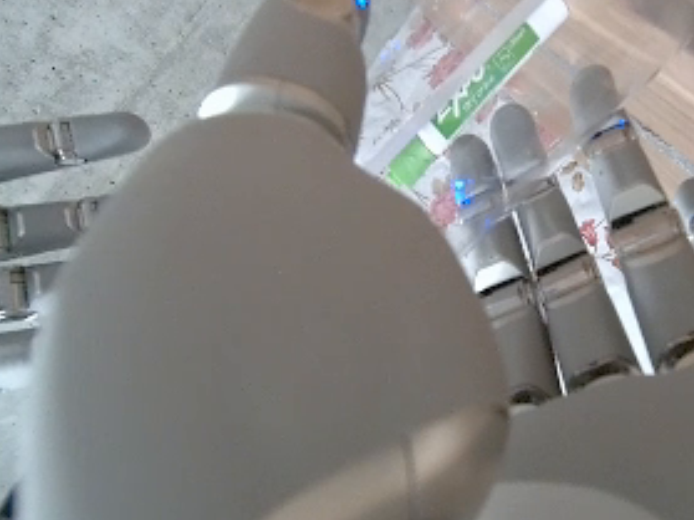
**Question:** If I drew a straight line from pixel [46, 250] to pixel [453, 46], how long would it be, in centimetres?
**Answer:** Approx. 18 cm

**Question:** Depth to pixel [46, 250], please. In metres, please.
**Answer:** Approx. 0.24 m

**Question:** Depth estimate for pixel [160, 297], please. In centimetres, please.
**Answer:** Approx. 6 cm

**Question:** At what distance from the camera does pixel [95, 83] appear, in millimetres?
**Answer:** Approx. 831 mm

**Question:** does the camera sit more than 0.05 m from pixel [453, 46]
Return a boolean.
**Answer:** True

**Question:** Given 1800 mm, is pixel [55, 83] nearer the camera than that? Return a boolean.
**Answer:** True

